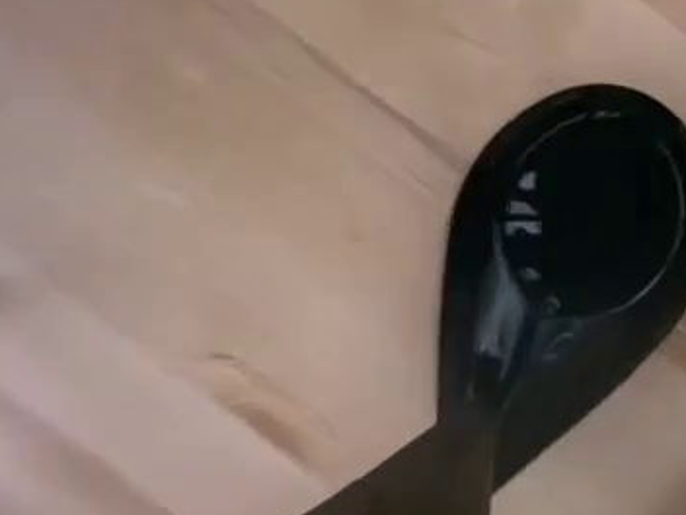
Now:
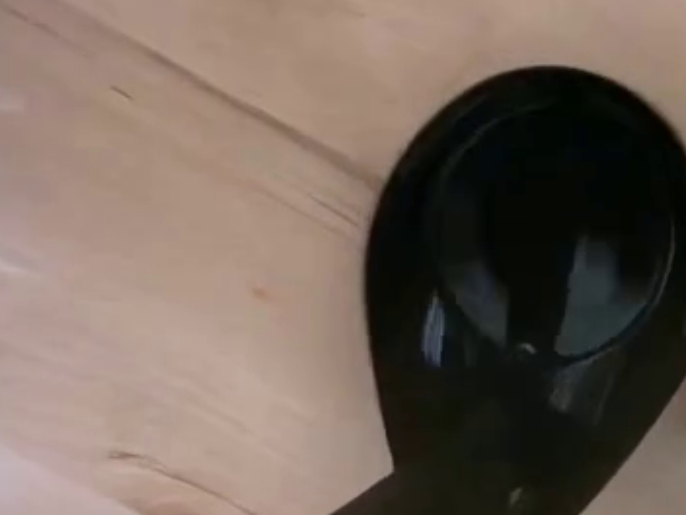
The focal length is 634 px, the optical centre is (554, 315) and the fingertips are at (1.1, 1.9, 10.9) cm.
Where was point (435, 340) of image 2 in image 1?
[488, 288]
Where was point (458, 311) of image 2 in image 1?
[510, 267]
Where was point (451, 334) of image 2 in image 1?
[501, 284]
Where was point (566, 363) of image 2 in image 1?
[582, 316]
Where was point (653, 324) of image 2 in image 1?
[652, 295]
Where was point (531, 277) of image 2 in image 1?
[567, 247]
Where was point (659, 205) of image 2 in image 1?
[674, 204]
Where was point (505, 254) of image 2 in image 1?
[553, 228]
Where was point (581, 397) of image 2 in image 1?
[588, 343]
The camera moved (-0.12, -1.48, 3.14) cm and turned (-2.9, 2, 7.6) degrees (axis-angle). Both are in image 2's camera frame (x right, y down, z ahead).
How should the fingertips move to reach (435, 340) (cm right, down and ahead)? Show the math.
In image 1: (488, 288)
Lens distortion: small
With the camera's turn undone = (488, 288) rotated by (2.9, -2, -7.6) degrees = (460, 266)
Disparity in y = 266 − 340 = -74 px
Pixels from centre = 266 − 315 = -49 px
Depth = (focal length × move down − pixels from centre × move ahead) / disparity = (634 × (-1.48) − (-49) × 3.14) / (-74) = (-938.32 − (-153.86)) / (-74) = -784.46 / (-74) = 10.6 cm
Right of the camera = (x − centre x) × depth / focal length = (435 − 554) × 10.6 / 634 = -2.0 cm
Down from the camera = (y − centre y) × depth / focal length = (340 − 315) × 10.6 / 634 = 0.4 cm
Offset = (right, down, depth) − fingertips = (-2.0, 0.4, 10.6) − (1.1, 1.9, 10.9) = (-3.1, -1.5, -0.3) cm
Between the fingers? maybe
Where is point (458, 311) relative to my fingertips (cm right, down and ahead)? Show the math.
In image 1: (510, 267)
Lens distortion: small
With the camera's turn undone = (510, 267) rotated by (2.9, -2, -7.6) degrees = (479, 242)
Disparity in y = 242 − 311 = -69 px
Pixels from centre = 242 − 315 = -73 px
Depth = (focal length × move down − pixels from centre × move ahead) / disparity = (634 × (-1.48) − (-73) × 3.14) / (-69) = (-938.32 − (-229.22)) / (-69) = -709.1 / (-69) = 10.3 cm
Right of the camera = (x − centre x) × depth / focal length = (458 − 554) × 10.3 / 634 = -1.6 cm
Down from the camera = (y − centre y) × depth / focal length = (311 − 315) × 10.3 / 634 = -0.1 cm
Offset = (right, down, depth) − fingertips = (-1.6, -0.1, 10.3) − (1.1, 1.9, 10.9) = (-2.7, -2.0, -0.6) cm
Between the fingers? no
